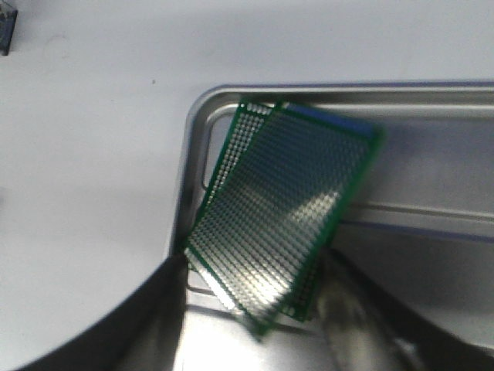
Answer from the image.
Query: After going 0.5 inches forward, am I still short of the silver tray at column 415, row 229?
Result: Yes
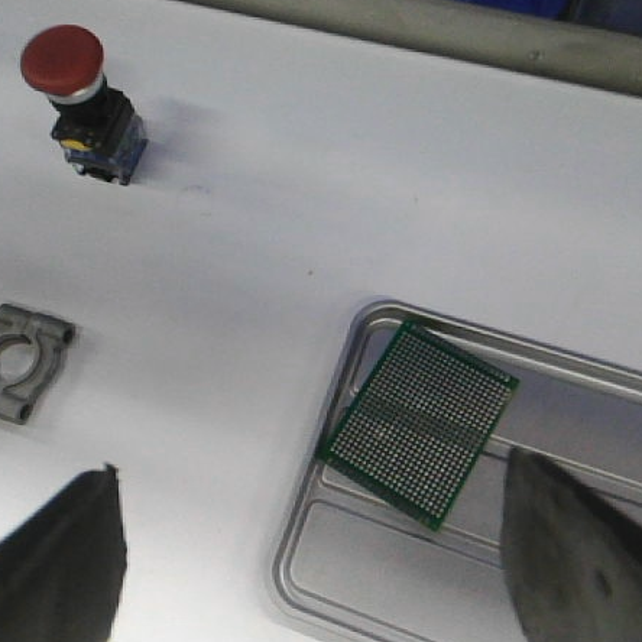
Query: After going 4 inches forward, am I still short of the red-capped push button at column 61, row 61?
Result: Yes
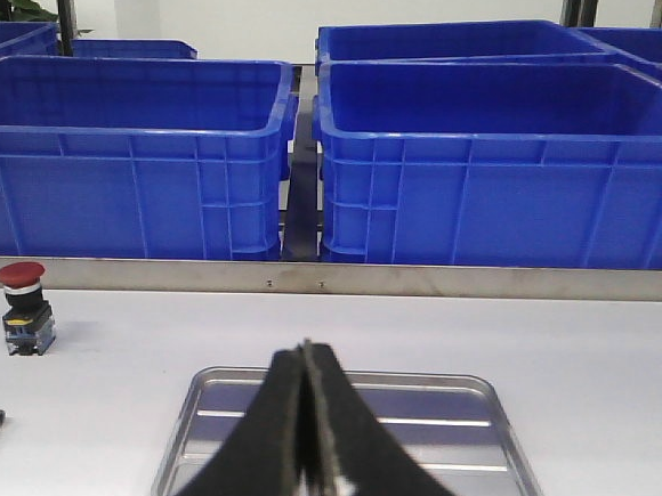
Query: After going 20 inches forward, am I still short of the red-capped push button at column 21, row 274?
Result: No
